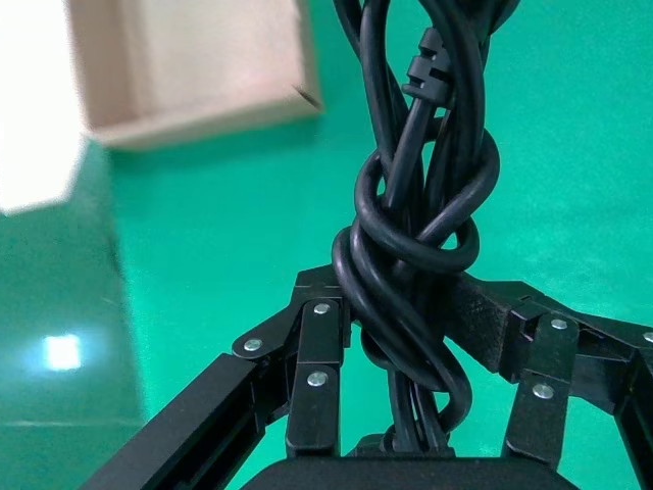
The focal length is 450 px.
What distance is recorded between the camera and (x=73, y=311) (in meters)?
0.455

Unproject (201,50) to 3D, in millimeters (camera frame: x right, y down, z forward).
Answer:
(-101, -158, 368)

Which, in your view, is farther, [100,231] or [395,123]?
[100,231]

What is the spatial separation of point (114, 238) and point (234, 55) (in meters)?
0.197

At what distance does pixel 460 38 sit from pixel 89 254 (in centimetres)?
42.6

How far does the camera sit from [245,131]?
369 millimetres

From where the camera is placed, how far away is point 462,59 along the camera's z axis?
0.367 feet

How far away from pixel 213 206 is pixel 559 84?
0.936 feet

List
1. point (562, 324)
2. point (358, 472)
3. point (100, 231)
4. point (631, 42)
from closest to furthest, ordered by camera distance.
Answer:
1. point (358, 472)
2. point (562, 324)
3. point (631, 42)
4. point (100, 231)

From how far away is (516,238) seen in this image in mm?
326

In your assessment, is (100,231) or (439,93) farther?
(100,231)

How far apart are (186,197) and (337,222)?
5.26 inches

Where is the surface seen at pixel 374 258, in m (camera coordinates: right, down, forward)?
(0.014, 0.004, 0.131)

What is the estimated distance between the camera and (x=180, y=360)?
40.7cm

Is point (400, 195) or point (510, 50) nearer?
point (400, 195)

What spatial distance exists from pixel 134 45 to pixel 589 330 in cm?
40.1

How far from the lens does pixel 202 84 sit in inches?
14.60

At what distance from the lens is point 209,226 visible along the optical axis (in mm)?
386

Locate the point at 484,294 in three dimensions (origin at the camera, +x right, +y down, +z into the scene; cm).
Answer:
(4.8, 1.5, 13.1)

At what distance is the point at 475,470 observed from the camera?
0.069 metres

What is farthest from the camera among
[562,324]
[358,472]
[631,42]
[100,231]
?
[100,231]

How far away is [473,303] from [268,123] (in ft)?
0.890

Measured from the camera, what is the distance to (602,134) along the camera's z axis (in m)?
0.305
